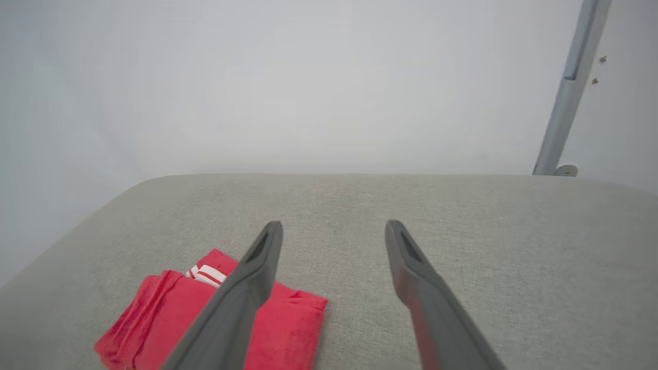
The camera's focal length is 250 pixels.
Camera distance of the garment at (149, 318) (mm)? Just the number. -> 259
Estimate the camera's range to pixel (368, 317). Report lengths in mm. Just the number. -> 255
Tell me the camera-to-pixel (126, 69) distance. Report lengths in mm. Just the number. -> 681
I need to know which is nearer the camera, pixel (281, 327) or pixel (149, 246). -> pixel (281, 327)
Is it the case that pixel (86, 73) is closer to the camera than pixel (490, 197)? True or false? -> false
